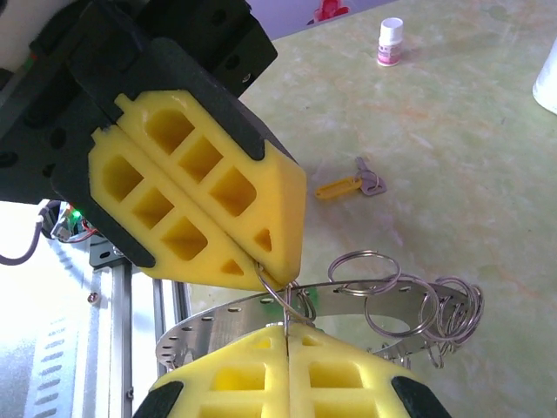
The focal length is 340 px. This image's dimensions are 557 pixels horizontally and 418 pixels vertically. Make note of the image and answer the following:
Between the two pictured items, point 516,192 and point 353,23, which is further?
point 353,23

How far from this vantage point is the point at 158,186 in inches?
3.56

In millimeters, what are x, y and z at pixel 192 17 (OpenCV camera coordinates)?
(-29, -63, 110)

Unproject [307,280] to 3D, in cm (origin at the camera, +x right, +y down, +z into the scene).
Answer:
(2.3, 6.1, 29.0)

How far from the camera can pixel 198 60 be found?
12.3 cm

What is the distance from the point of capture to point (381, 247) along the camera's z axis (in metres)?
0.296

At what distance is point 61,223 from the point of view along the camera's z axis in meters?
0.357

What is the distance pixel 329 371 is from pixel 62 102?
101 millimetres

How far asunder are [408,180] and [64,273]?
0.355 meters

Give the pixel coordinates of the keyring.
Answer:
(291, 307)

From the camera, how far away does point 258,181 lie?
8.8 cm

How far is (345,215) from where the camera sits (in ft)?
1.055

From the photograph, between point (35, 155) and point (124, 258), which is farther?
point (124, 258)

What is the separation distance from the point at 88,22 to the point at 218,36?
0.148ft

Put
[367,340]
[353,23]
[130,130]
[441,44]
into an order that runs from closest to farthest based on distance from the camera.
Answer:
[130,130]
[367,340]
[441,44]
[353,23]

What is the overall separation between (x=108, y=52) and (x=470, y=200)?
1.022 feet

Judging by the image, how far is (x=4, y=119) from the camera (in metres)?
0.095

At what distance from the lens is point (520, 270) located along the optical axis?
0.866ft
